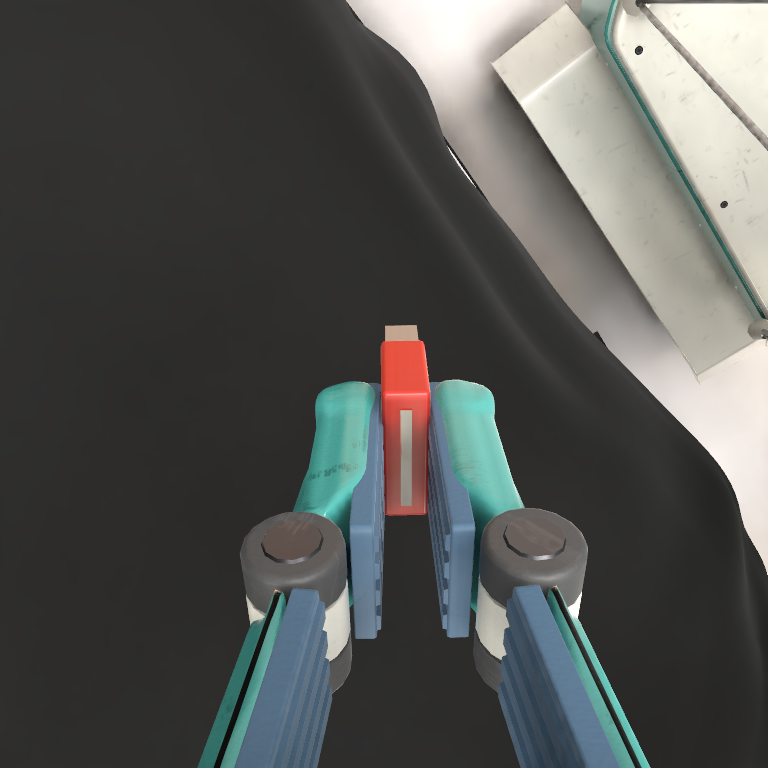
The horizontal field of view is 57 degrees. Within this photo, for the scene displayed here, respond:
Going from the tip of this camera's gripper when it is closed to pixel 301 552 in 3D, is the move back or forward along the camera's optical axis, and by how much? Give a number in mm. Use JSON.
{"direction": "back", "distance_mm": 38}

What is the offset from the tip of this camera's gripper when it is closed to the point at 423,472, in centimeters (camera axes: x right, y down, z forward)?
(0.3, 0.0, 0.1)

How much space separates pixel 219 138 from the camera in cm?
23.7

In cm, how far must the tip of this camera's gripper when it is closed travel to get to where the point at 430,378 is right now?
13.6

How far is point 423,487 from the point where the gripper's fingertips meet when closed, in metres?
0.006

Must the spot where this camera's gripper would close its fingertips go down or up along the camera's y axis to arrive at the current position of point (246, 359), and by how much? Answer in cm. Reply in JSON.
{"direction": "up", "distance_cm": 2.5}

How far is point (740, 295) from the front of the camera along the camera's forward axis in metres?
0.932

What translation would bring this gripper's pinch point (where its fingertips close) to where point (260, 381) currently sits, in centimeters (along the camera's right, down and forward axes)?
(-4.7, -1.8, 10.8)

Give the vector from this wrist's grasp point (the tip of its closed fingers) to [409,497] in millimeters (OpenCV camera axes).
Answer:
(1, 5, 4)

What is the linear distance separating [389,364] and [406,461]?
1.9 centimetres

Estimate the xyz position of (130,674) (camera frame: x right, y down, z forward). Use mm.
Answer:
(-82, 94, 228)

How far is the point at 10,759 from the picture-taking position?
0.217 m

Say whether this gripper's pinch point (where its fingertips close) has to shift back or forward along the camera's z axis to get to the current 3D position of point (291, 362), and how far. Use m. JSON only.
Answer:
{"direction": "forward", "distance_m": 0.112}

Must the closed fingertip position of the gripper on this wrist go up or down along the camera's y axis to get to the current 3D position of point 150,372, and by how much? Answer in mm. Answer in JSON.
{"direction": "up", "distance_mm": 21}

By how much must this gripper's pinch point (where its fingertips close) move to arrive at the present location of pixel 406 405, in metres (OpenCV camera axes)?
(0.000, -0.013, -0.006)

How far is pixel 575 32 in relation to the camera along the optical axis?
0.800 metres

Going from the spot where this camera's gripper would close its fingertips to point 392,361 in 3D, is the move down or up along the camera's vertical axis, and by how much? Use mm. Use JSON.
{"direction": "up", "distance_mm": 22}

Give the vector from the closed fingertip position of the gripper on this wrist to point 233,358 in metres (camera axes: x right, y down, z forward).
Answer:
(-0.055, -0.026, 0.104)
